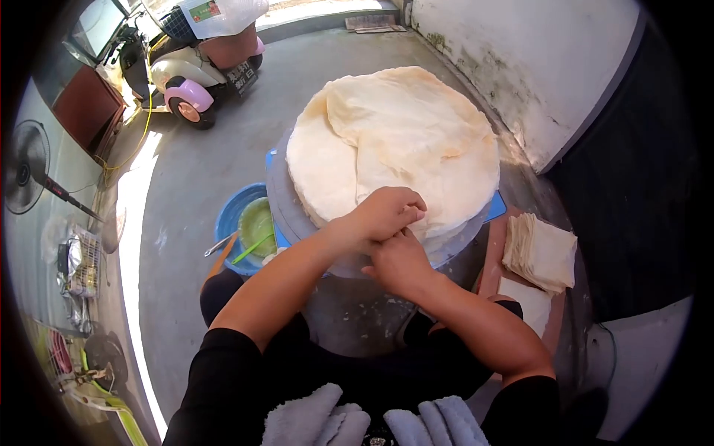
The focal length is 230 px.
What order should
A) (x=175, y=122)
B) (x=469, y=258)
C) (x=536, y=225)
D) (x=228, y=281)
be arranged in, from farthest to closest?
(x=175, y=122) > (x=469, y=258) > (x=536, y=225) > (x=228, y=281)

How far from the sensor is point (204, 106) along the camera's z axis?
0.967 metres

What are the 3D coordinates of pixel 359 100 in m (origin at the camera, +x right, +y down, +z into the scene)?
(0.012, -0.309, 0.592)

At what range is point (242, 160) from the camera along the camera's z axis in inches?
40.09

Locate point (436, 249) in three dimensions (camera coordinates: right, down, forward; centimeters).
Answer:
(18.2, 8.6, 48.8)

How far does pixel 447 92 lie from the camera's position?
1.813 feet

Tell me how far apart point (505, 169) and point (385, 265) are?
1045 millimetres

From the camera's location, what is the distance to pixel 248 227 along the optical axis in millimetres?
809

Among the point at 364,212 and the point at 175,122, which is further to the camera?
the point at 175,122

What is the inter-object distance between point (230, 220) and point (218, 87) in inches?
35.97

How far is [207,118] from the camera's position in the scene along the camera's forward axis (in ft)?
3.486

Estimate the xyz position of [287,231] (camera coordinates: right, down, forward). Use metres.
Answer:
(-0.163, 0.050, 0.534)

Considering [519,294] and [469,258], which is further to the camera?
[469,258]

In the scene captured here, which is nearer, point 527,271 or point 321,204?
point 321,204

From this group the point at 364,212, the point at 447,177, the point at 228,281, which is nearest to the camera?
the point at 364,212

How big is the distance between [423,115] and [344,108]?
0.217 meters

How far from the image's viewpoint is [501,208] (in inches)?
21.15

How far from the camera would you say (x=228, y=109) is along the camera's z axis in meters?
1.226

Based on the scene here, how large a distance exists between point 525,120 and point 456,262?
0.857m

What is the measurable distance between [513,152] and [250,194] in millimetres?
1337

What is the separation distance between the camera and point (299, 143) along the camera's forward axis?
508 millimetres

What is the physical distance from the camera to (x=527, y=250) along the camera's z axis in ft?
1.724

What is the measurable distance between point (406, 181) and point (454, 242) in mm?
187
